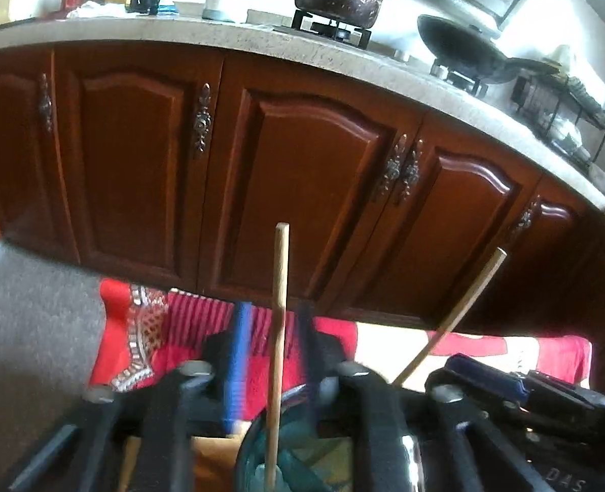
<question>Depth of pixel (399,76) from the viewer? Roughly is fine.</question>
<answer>About 49 centimeters.</answer>
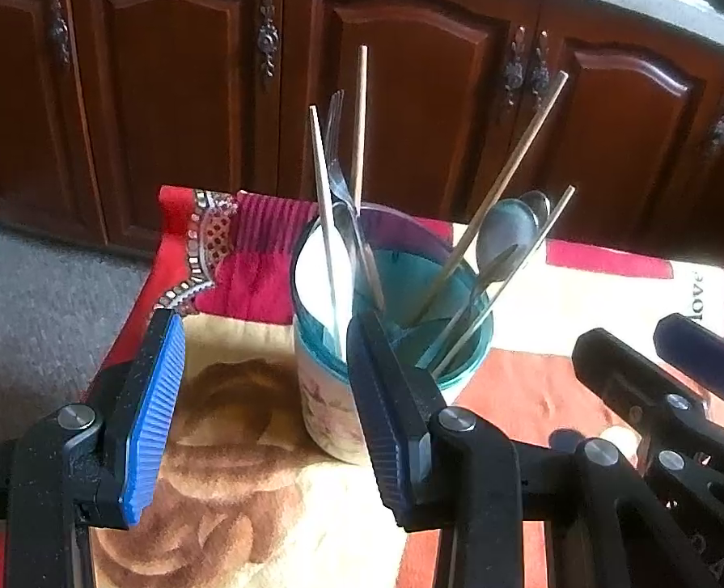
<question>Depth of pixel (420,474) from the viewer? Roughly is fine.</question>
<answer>About 8 centimeters.</answer>
